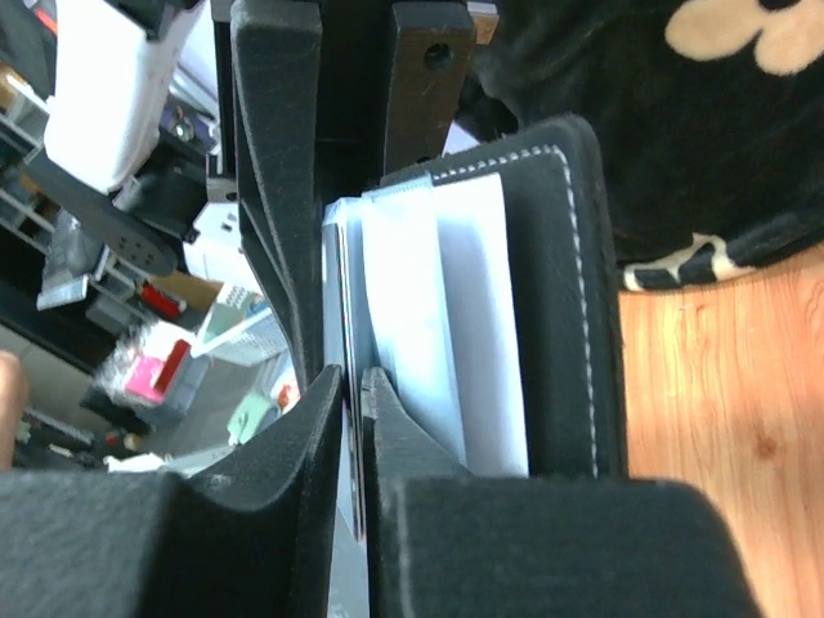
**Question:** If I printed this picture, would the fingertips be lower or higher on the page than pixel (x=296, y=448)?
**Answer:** higher

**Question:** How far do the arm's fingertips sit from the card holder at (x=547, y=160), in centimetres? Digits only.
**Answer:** 7.8

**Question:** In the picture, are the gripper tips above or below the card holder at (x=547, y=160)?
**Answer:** below

